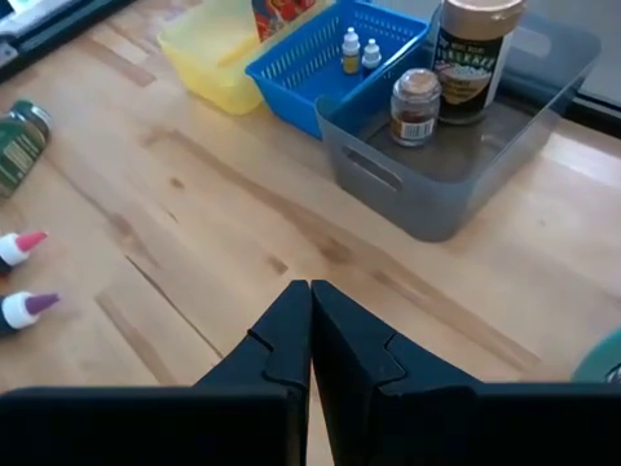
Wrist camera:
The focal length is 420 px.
The width of the small jar at (415, 95) is 4 centimeters.
The grey plastic tray at (427, 187) and the small jar at (415, 95) sit about 11 centimeters from each other.
Comparing the grey plastic tray at (427, 187) and the yellow tray at (208, 40), the smaller distance from the camera belongs to the grey plastic tray.
The actual length of the small jar at (415, 95) is close to 6 centimeters.
The camera's distance to the small jar at (415, 95) comes out to 35 centimeters.
